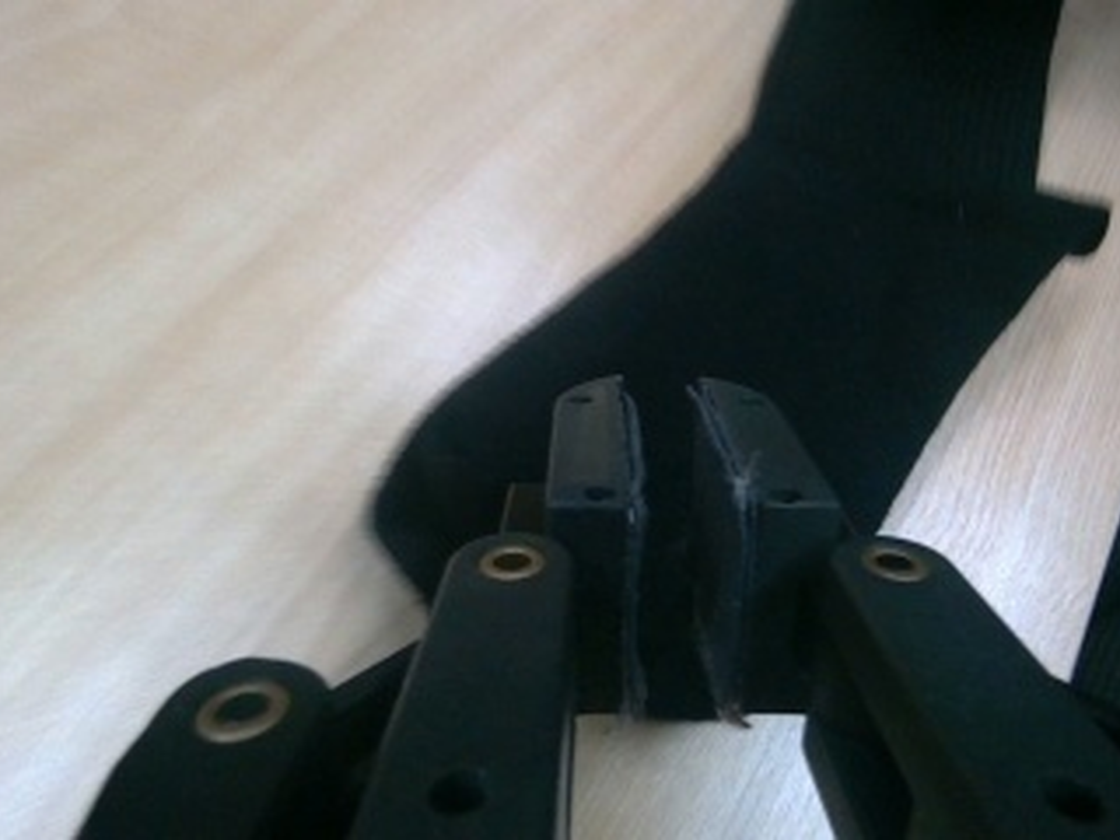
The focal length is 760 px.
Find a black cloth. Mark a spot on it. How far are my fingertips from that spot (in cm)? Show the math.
Where the fingertips would meet: pixel (652, 471), depth: about 11.4 cm
Black cloth: pixel (827, 288), depth: about 19.2 cm
Ahead = object depth - fingertip depth = 19.2 - 11.4 = 7.8 cm
Right of the fingertips: about 5.1 cm
Down from the fingertips: about -4.1 cm
Straight-line distance = sqrt(ahead^2 + right^2 + down^2) = sqrt(7.8^2 + 5.1^2 + (-4.1)^2) = 10.2 cm
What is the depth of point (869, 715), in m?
0.065
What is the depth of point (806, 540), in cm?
7.8
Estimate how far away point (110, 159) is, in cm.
20.2
